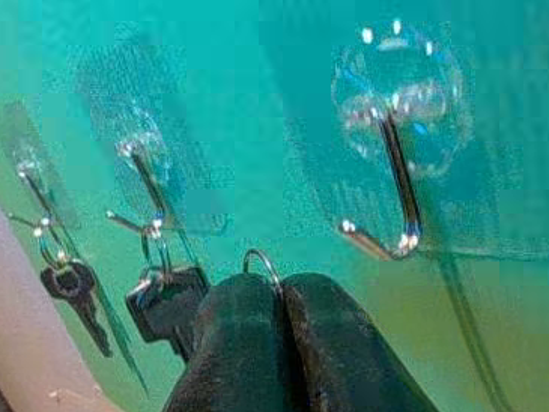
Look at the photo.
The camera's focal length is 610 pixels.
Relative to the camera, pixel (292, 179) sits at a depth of 135 mm.
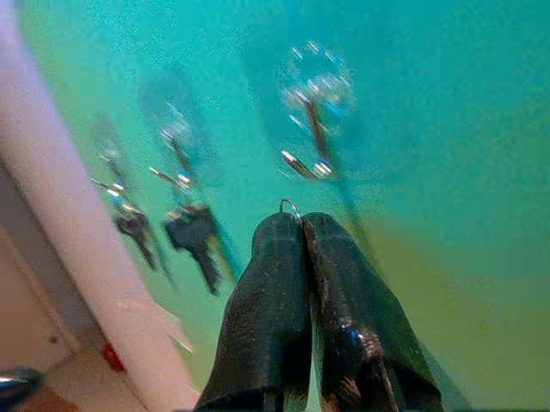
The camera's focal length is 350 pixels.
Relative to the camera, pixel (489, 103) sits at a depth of 78 mm.
